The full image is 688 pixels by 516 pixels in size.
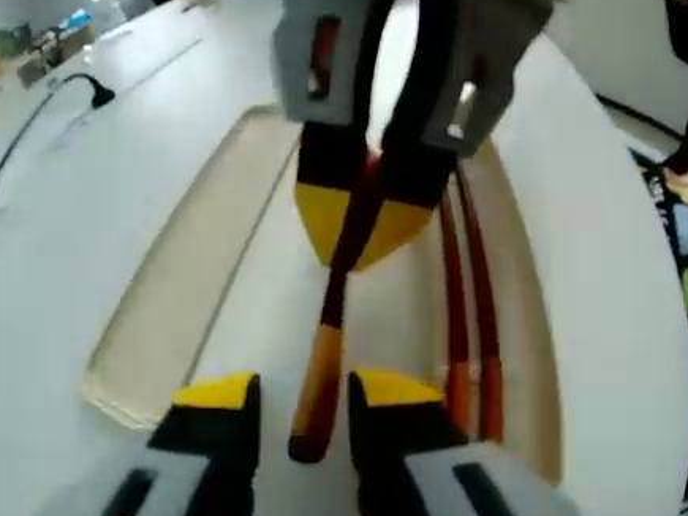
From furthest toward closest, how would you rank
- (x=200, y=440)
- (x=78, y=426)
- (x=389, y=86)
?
1. (x=389, y=86)
2. (x=78, y=426)
3. (x=200, y=440)

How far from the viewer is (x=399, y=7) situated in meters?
0.459

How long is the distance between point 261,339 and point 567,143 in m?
0.267

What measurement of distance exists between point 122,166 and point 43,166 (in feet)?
0.466

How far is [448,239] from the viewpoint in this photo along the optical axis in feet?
0.535

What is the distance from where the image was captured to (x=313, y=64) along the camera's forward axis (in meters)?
0.084

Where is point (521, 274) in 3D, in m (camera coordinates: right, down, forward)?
(0.090, 0.010, 0.152)

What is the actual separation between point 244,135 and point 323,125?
15.7 centimetres

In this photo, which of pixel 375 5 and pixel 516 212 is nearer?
pixel 375 5

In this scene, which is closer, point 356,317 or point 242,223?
point 356,317

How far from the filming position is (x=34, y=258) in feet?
0.538

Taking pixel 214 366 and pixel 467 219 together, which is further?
pixel 467 219

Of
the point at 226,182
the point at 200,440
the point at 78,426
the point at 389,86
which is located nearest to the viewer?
the point at 200,440

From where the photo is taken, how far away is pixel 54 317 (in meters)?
0.139

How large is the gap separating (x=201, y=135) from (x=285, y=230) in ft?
0.427

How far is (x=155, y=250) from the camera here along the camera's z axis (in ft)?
0.548

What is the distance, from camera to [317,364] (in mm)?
123

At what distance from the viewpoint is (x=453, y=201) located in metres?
0.182

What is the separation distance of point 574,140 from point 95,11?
3.969 meters

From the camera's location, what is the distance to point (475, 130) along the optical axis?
0.322 feet

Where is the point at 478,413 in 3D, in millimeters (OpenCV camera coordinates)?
(55, 63, 115)

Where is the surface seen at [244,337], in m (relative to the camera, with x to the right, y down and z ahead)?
(-0.043, 0.036, 0.139)
